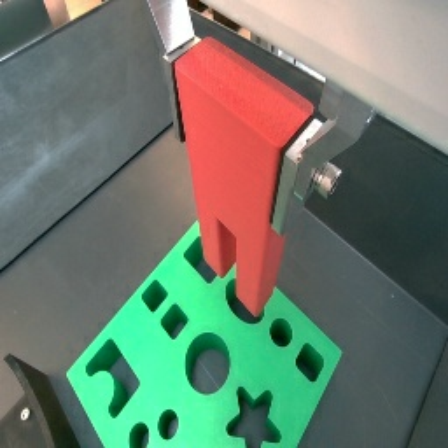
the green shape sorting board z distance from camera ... 13.7 inches
